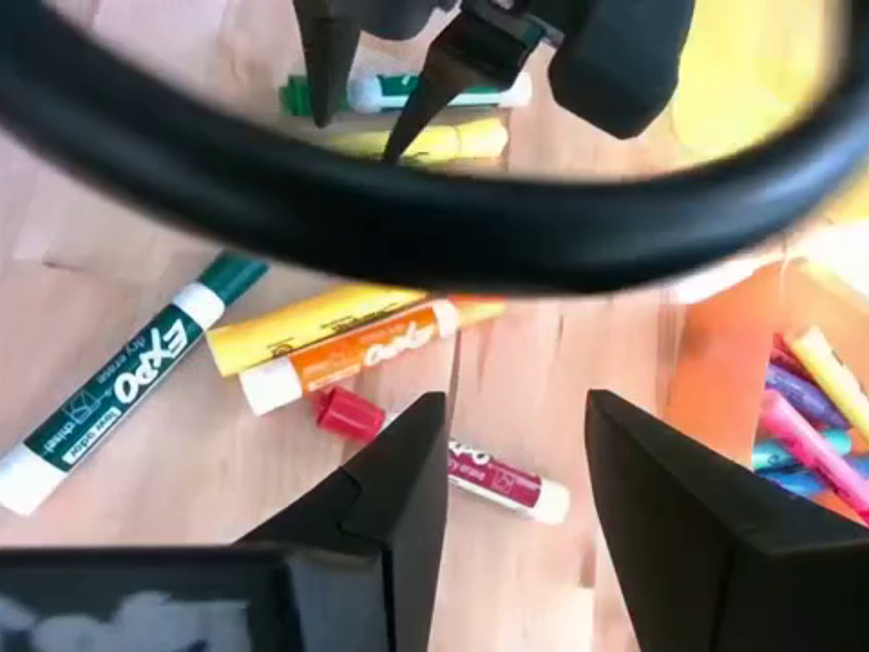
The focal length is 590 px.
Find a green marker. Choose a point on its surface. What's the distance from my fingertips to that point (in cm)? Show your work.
Where the fingertips would meet: pixel (530, 421), depth ≈ 10.9 cm
Green marker: pixel (19, 482), depth ≈ 18.2 cm
Ahead = object depth - fingertip depth = 18.2 - 10.9 = 7.3 cm
Right of the fingertips ≈ -15.3 cm
Down from the fingertips ≈ 3.2 cm
Straight-line distance = √(ahead² + right² + down²) = √(7.3² + (-15.3)² + 3.2²) = 17.3 cm
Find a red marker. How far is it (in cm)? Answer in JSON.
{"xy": [515, 488], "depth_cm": 25.5}
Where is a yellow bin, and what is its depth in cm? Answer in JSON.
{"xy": [723, 98], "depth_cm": 32.4}
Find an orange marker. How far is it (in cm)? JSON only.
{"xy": [324, 363], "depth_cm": 23.0}
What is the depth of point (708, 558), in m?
0.067
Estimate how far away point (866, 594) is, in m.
0.044
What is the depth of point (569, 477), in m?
0.287
